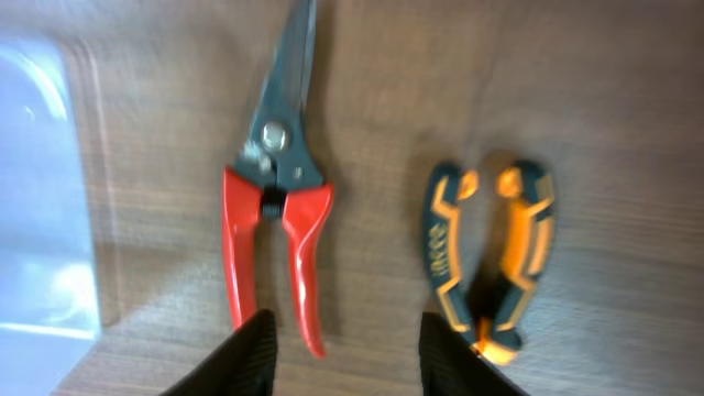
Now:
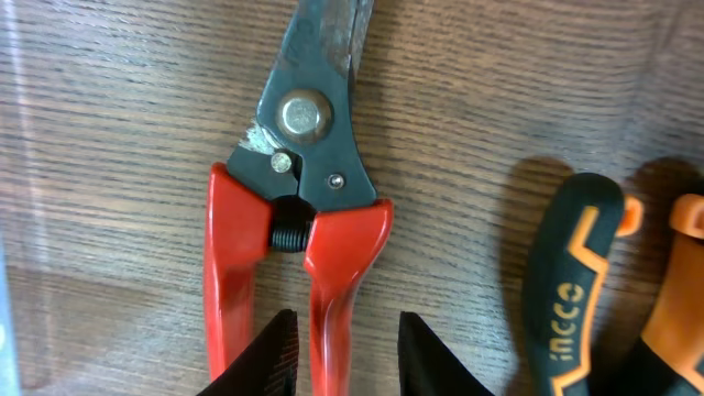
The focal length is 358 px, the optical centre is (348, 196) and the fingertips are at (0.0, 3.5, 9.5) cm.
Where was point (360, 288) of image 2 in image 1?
[321, 241]
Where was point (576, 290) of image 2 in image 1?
[440, 230]
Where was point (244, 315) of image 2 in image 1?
[249, 262]
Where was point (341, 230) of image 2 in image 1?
[303, 201]
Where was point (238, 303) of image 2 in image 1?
[244, 253]
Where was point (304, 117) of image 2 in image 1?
[275, 136]
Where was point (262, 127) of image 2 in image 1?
[252, 143]
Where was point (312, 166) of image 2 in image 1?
[283, 165]
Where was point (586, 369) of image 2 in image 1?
[457, 279]
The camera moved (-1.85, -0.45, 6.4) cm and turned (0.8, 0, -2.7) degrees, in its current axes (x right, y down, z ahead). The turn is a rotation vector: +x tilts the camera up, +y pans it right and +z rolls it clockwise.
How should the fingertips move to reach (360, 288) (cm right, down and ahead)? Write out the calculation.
In image 1: (321, 241)
Lens distortion: small
With the camera's turn undone = (321, 241) rotated by (-0.8, 0, 2.7) degrees = (319, 245)
Disparity in y = 245 - 288 = -43 px
Pixels from centre = 245 - 196 = 49 px
Depth = (focal length * move down - pixels from centre * move ahead) / disparity = (358 * (-0.45) - 49 * 6.4) / (-43) = (-161.1 - 313.6) / (-43) = -474.7 / (-43) = 11.0 cm
Right of the camera = (x - centre x) * depth / focal length = (360 - 348) * 11.0 / 358 = 0.4 cm
Down from the camera = (y - centre y) * depth / focal length = (288 - 196) * 11.0 / 358 = 2.8 cm
Offset = (right, down, depth) - fingertips = (0.4, 2.8, 11.0) - (0.0, 3.5, 9.5) = (0.4, -0.7, 1.5) cm
Would closing now pinch that exact spot? no
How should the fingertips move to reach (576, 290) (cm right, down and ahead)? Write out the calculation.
In image 1: (440, 230)
Lens distortion: small
With the camera's turn undone = (440, 230) rotated by (-0.8, 0, 2.7) degrees = (438, 239)
Disparity in x = 438 - 576 = -138 px
Pixels from centre = 438 - 348 = 90 px
Depth = (focal length * move right - pixels from centre * move ahead) / disparity = (358 * (-1.85) - 90 * 6.4) / (-138) = (-662.3 - 576) / (-138) = -1238.3 / (-138) = 9.0 cm
Right of the camera = (x - centre x) * depth / focal length = (576 - 348) * 9.0 / 358 = 5.7 cm
Down from the camera = (y - centre y) * depth / focal length = (290 - 196) * 9.0 / 358 = 2.4 cm
Offset = (right, down, depth) - fingertips = (5.7, 2.4, 9.0) - (0.0, 3.5, 9.5) = (5.7, -1.1, -0.5) cm
Would closing now pinch that exact spot? no
